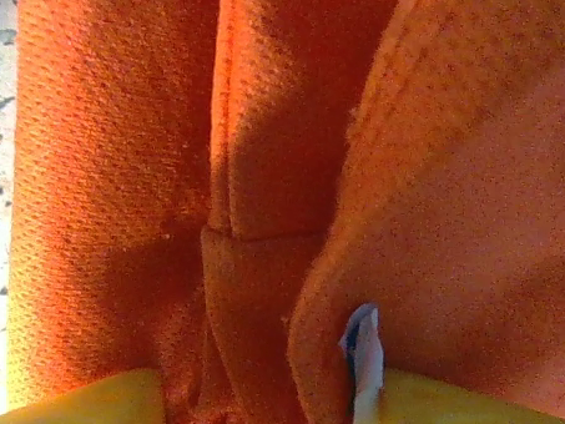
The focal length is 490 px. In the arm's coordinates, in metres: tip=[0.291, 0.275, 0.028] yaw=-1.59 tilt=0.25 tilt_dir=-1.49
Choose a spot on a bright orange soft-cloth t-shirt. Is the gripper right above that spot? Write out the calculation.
Bright orange soft-cloth t-shirt: pixel (296, 116)
Spot straight below the gripper: (264, 393)
Error right in the picture ≈ 0.006 m
Error up in the picture ≈ 0.052 m
Picture right, in the arm's axes = (cos(yaw), sin(yaw)) = (cos(-1.59), sin(-1.59)) = (-0.019, -1.000)
Picture up, in the arm's axes = (-sin(yaw), cos(yaw)) = (1.000, -0.019)
Move = error right × picture right + error up × picture up = 0.006 × (-0.019, -1.000) + 0.052 × (1.000, -0.019) = (0.052, -0.007) m
Target = tip + move = (0.291, 0.275) + (0.052, -0.007) = (0.343, 0.268) m
Distance to move = √(0.052² + (-0.007)²) = 0.052 m
Lined up (within 0.02 m)? 0.052 ≥ 0.02, so no
